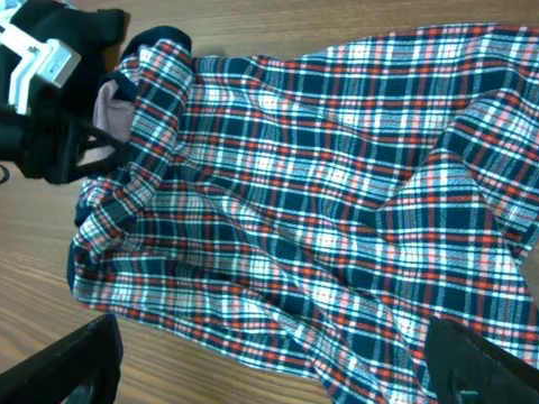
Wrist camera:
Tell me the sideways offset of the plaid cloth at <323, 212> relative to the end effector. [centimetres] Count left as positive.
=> -4.2
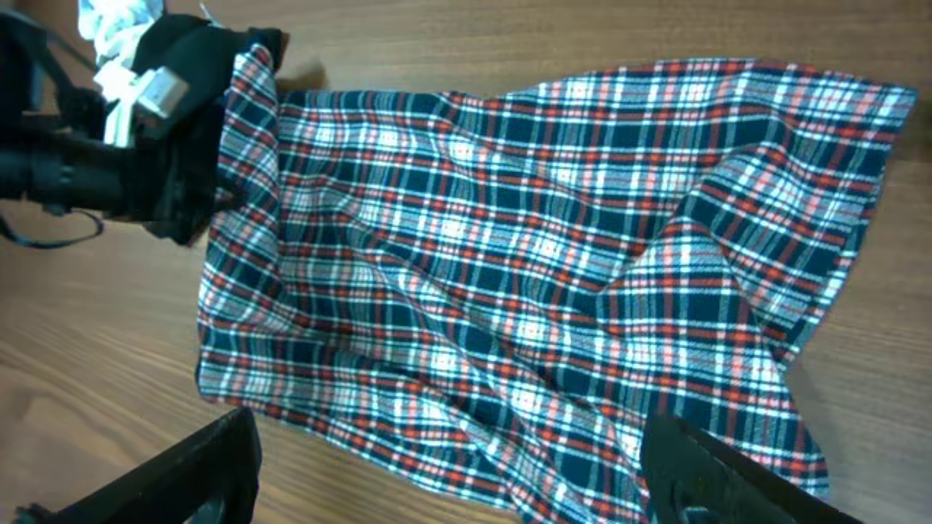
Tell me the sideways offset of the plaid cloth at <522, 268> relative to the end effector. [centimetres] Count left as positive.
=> -4.9
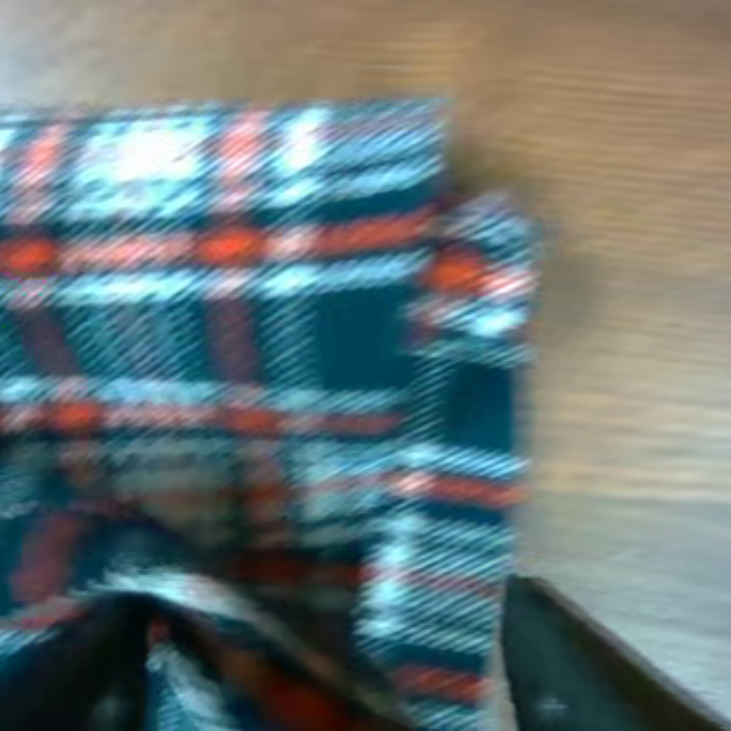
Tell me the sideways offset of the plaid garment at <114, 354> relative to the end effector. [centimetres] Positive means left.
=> 4.4
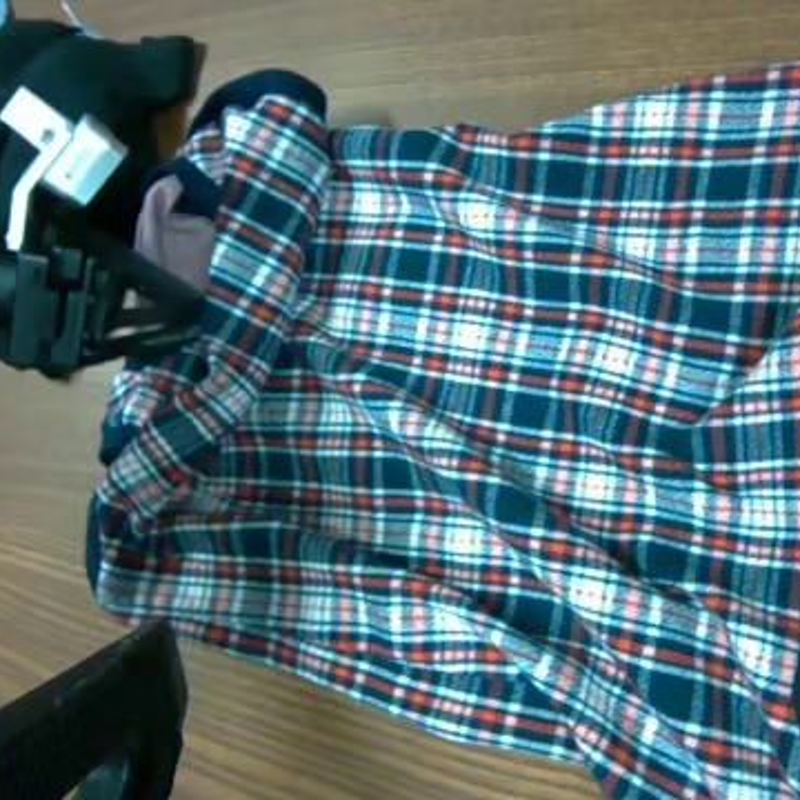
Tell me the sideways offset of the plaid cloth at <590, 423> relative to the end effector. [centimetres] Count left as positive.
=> -4.3
